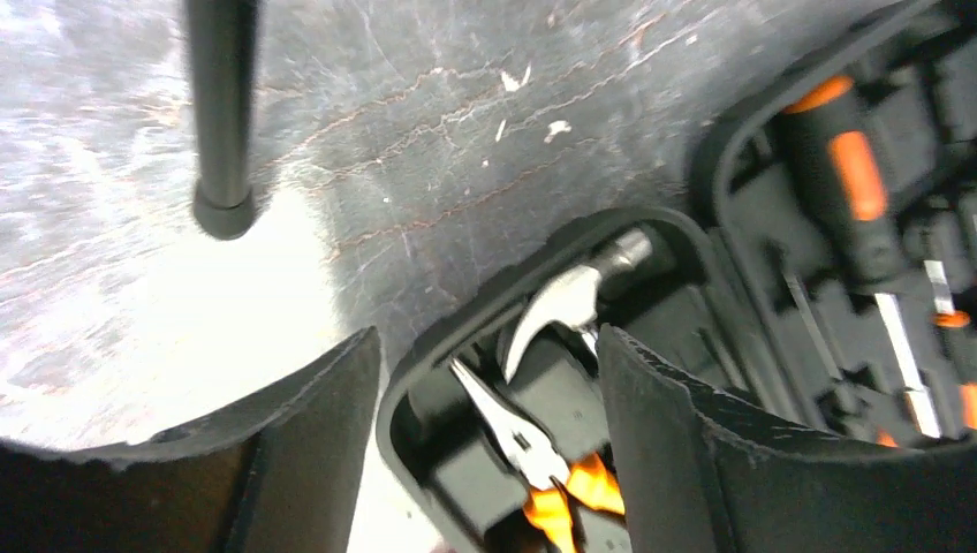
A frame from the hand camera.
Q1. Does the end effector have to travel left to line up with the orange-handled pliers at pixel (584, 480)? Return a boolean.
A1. False

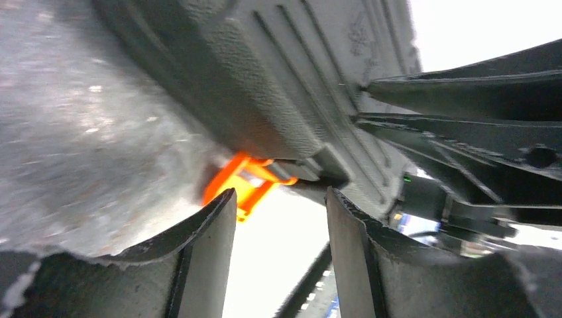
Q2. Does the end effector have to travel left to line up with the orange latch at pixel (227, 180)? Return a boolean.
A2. True

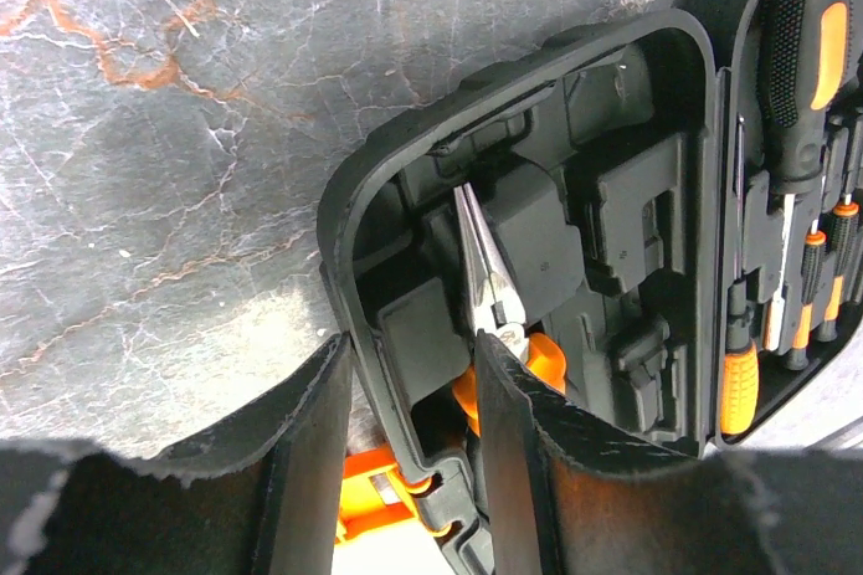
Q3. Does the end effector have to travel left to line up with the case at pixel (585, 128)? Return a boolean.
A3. False

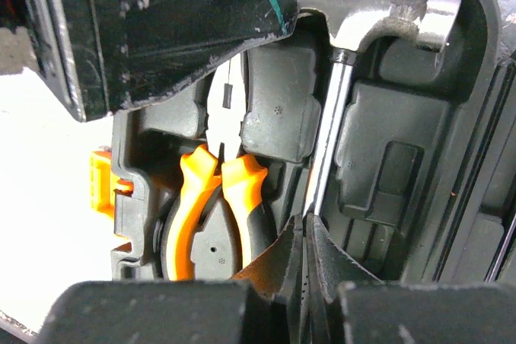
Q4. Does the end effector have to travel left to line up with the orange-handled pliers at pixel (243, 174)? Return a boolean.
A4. True

